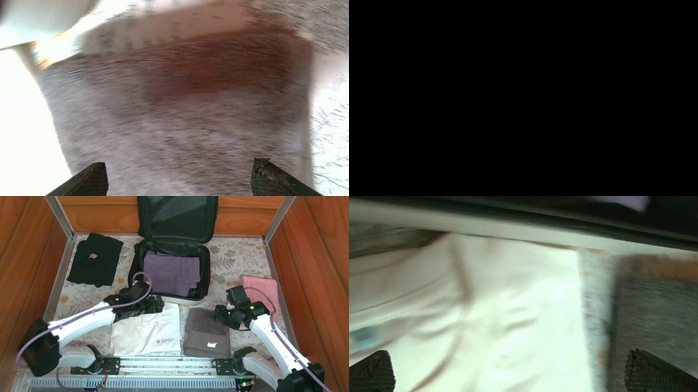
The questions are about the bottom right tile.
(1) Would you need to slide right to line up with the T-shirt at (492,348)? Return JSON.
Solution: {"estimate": false}
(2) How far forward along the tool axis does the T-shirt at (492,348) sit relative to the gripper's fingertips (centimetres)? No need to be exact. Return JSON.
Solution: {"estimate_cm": 9}
